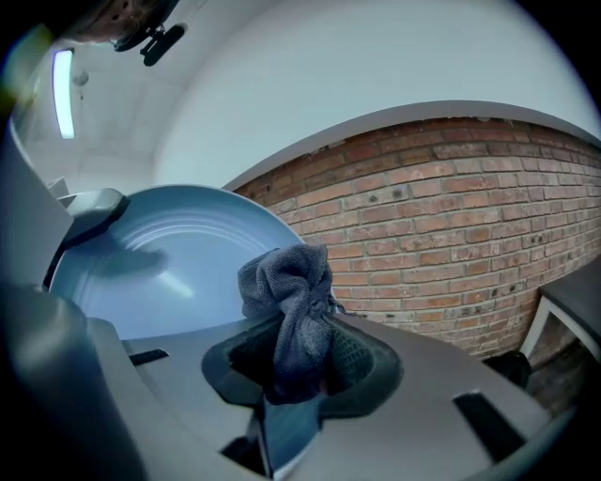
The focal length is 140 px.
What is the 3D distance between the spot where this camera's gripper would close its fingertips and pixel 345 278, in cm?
53.0

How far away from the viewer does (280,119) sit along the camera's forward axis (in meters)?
0.448

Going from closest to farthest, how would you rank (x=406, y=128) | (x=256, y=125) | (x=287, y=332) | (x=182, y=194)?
(x=287, y=332), (x=182, y=194), (x=406, y=128), (x=256, y=125)

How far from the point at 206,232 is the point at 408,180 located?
59.1 centimetres

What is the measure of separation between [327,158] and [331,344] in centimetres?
62.3

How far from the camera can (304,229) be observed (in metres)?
0.645

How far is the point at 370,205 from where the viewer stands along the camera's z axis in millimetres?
494

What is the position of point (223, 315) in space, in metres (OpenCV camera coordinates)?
(-0.079, 0.077, 0.123)

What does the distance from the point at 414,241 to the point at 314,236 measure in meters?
0.402

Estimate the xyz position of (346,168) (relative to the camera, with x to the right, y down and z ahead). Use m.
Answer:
(0.179, -0.279, 0.513)

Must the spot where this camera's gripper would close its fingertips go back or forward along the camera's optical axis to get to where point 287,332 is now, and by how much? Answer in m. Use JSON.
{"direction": "back", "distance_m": 0.021}

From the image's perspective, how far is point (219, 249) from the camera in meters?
0.142

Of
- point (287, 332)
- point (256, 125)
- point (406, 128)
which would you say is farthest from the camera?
point (256, 125)

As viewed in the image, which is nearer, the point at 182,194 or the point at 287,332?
the point at 287,332

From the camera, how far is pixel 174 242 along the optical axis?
117 millimetres

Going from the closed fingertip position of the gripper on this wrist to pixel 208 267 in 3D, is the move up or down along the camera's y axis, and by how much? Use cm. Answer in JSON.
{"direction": "up", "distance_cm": 2.3}

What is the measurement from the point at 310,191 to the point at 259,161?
249 millimetres

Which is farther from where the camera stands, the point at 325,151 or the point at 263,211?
the point at 325,151

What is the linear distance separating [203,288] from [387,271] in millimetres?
576

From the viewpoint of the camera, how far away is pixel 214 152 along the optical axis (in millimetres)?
666

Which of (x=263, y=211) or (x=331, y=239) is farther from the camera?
(x=331, y=239)

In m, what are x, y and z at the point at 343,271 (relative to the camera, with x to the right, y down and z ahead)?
(0.177, 0.136, 0.584)

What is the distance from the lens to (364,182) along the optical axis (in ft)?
1.608

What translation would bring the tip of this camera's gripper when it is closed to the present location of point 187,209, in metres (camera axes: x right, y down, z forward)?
(-0.113, -0.084, 0.017)

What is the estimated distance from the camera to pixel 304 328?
88 mm

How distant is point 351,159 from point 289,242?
51.4cm

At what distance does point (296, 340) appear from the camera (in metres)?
0.085
